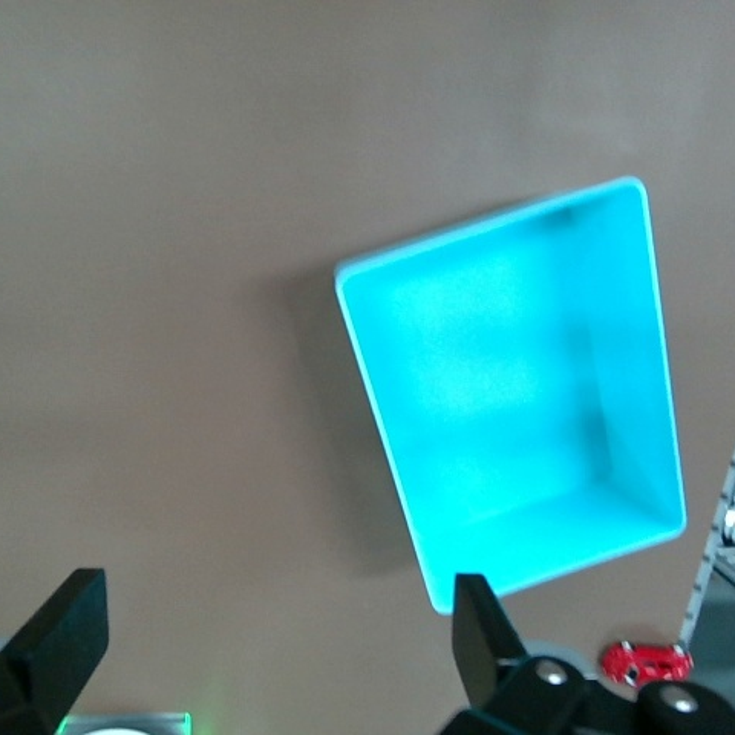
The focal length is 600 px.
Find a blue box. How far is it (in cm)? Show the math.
Location: (507, 333)
Endpoints: (383, 440), (666, 354)
Apparent size = sqrt((666 - 383)**2 + (440 - 354)**2) = 296 px
True size ~ 25.6 cm
Distance from the camera = focal length * true size / apparent size = 600 * 25.6 / 296 = 51.9 cm
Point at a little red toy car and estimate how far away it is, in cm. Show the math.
Location: (630, 665)
Endpoints: (602, 661), (691, 669)
Apparent size = sqrt((691 - 602)**2 + (669 - 661)**2) = 89 px
True size ~ 10.6 cm
Distance from the camera = focal length * true size / apparent size = 600 * 10.6 / 89 = 71.5 cm
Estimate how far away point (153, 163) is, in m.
0.487
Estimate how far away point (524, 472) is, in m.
0.609
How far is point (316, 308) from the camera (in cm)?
53.8
